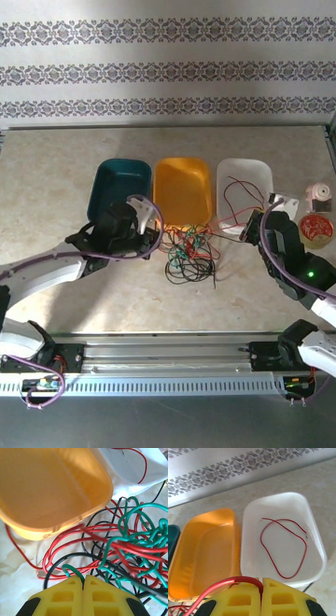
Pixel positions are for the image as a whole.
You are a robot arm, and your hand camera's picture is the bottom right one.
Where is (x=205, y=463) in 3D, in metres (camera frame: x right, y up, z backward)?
(-0.173, 0.257, -0.522)

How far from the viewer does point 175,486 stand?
584 millimetres

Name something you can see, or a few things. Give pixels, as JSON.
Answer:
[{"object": "red cable", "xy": [236, 578]}]

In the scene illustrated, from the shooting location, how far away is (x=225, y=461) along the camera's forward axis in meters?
0.520

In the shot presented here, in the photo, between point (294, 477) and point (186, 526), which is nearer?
point (186, 526)

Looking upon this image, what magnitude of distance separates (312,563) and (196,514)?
45.3cm

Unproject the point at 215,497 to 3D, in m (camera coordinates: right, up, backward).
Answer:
(-0.153, 0.145, -0.583)

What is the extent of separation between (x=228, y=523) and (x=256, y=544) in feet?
0.411

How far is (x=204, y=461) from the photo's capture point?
517 mm

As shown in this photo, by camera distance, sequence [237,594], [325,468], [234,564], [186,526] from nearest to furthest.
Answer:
[237,594] → [234,564] → [186,526] → [325,468]

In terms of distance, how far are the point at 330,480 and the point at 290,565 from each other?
32.5 cm

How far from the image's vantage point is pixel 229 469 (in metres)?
0.544

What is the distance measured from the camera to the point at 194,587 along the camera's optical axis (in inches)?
13.83

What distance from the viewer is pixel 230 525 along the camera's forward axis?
1.438 ft

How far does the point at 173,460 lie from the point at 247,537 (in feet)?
1.376

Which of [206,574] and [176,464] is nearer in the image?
[206,574]

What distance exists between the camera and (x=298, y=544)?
13.17 inches

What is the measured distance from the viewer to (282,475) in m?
0.534
